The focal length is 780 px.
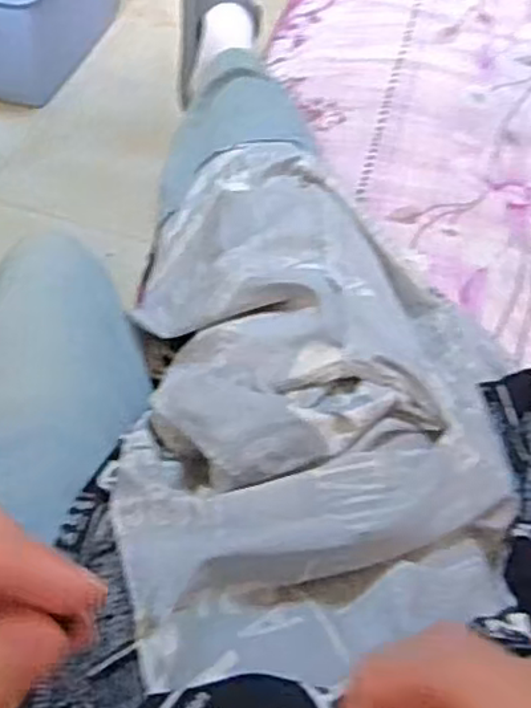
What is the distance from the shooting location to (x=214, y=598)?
1.400 feet

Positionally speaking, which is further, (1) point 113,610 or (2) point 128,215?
(2) point 128,215

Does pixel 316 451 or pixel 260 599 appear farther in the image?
pixel 316 451

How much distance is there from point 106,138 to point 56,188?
163mm

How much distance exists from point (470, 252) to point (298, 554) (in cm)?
47.1

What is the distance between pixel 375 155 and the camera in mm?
892

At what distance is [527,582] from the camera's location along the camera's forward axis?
22.74 inches

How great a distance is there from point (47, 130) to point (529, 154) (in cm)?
99.4

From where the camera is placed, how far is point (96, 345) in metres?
0.624

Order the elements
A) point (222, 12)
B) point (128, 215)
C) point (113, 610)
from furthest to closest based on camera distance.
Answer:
point (128, 215), point (222, 12), point (113, 610)

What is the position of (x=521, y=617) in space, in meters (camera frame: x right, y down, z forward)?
(0.155, 0.158, 0.513)

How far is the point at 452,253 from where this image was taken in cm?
80.5

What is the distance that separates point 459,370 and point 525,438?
0.277 ft

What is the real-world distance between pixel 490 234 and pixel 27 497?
0.552m

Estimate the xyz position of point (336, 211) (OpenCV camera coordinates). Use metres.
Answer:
(0.061, -0.127, 0.684)

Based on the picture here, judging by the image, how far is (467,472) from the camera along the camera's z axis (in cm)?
52.5

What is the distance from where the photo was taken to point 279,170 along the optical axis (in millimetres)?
724

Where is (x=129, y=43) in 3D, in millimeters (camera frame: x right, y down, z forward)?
(-300, -689, 1650)

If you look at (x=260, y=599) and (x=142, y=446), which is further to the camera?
(x=142, y=446)

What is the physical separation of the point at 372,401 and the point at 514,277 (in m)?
0.348

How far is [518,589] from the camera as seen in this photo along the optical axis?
579mm

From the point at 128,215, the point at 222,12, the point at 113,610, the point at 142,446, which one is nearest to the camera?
the point at 113,610

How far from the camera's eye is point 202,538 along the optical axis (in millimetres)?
462
